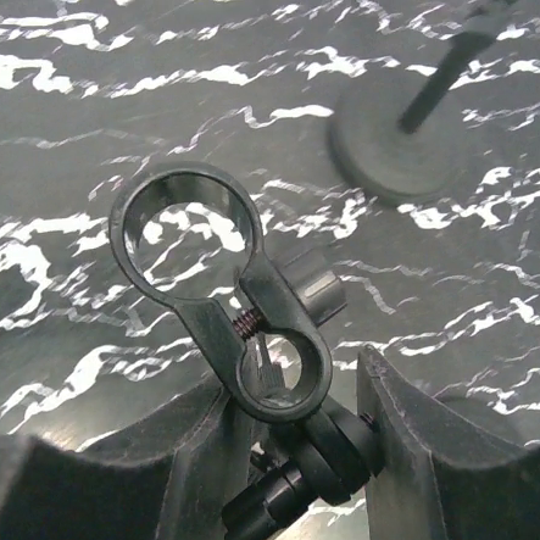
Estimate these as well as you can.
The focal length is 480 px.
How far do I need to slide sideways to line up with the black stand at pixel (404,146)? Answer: Right: 72mm.
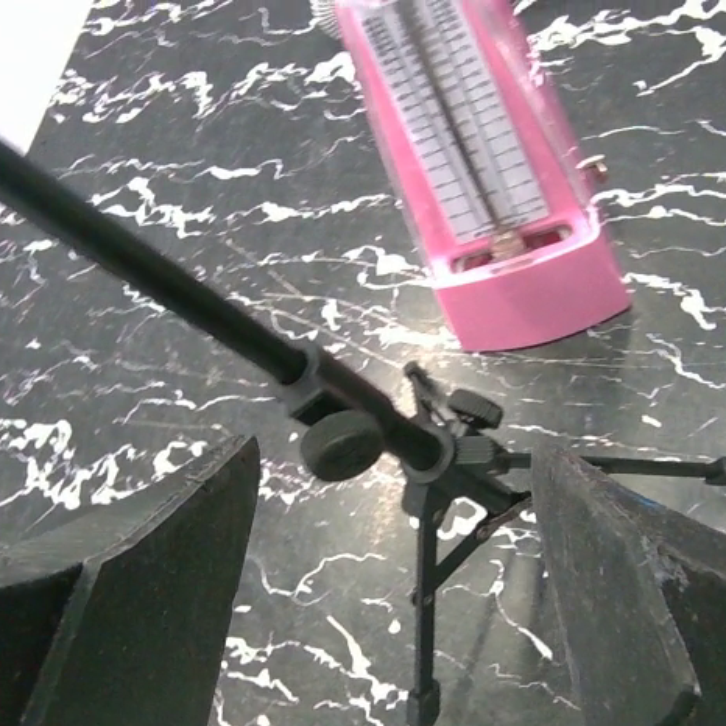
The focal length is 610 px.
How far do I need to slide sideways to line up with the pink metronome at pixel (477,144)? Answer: Right: 30mm.
